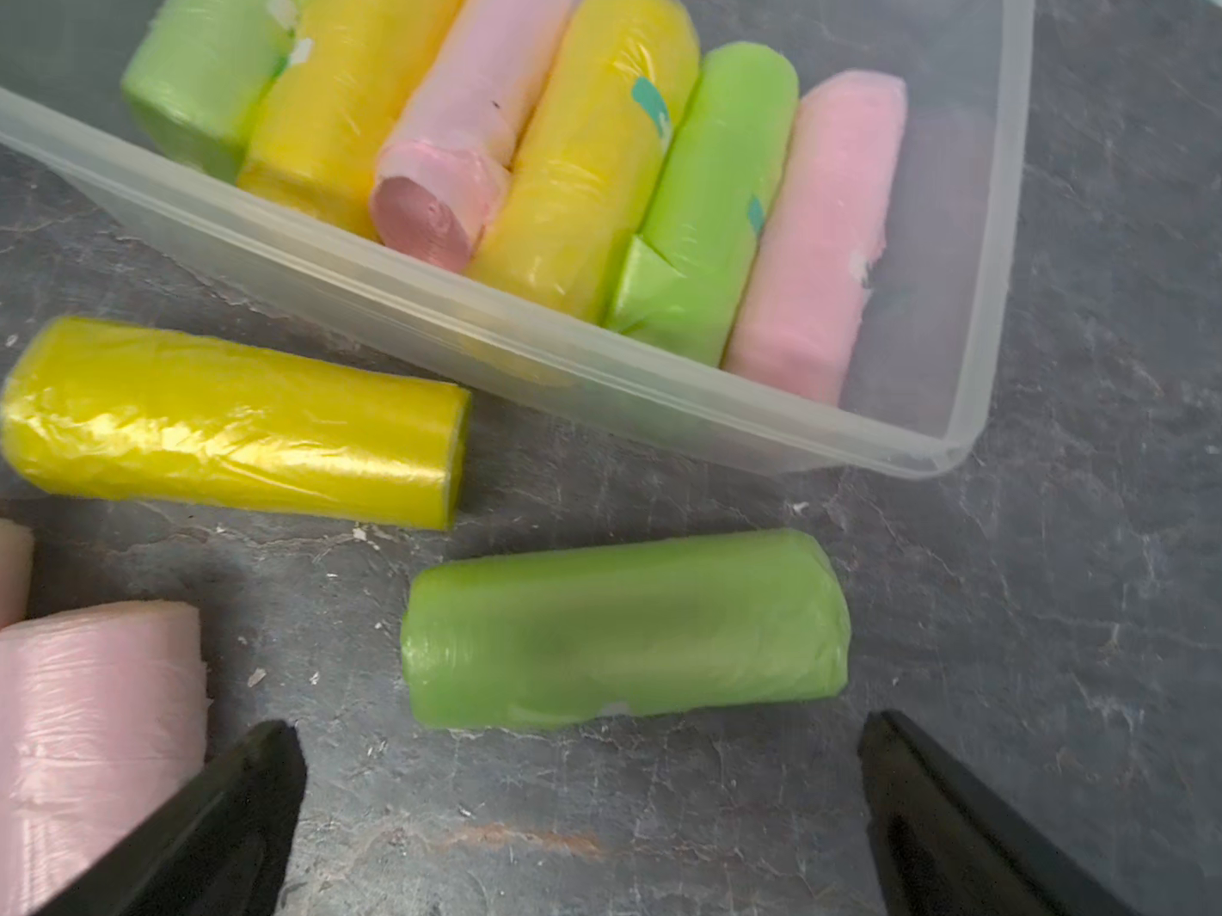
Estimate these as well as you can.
Which one is deeper in the image, the grey marbled bench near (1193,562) or the yellow roll near (227,426)?
the grey marbled bench
The yellow roll near (227,426), length end to end?
13.1cm
What depth does the camera see the green roll near (626,630) at?
18.1cm
